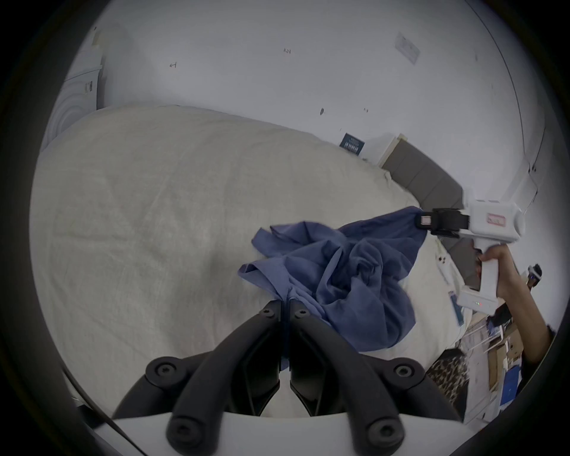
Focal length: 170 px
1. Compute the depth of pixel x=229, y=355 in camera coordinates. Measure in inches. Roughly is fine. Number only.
2
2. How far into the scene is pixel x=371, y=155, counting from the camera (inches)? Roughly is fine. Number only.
44
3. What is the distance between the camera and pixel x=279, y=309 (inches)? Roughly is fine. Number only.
4
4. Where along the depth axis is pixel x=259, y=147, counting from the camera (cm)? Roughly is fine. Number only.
52
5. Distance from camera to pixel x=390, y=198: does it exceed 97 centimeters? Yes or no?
No.
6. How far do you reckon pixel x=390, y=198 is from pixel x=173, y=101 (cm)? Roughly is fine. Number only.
134
